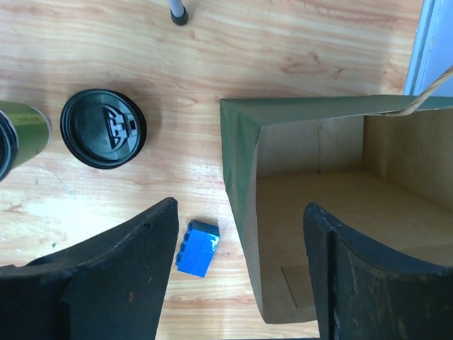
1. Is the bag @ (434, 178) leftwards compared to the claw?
Nope
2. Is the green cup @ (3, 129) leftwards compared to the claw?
Yep
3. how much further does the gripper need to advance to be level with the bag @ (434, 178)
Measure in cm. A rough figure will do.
11 cm
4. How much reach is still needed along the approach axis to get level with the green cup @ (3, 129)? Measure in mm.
110 mm
